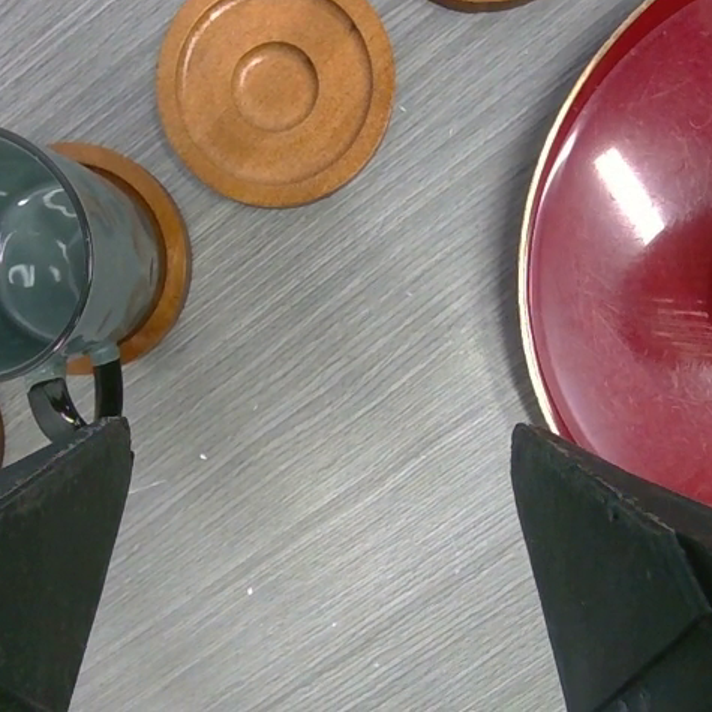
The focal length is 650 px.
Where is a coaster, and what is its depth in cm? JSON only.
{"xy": [275, 66], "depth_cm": 29.6}
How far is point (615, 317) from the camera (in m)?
0.298
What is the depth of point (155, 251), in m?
0.295
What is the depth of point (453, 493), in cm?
31.6
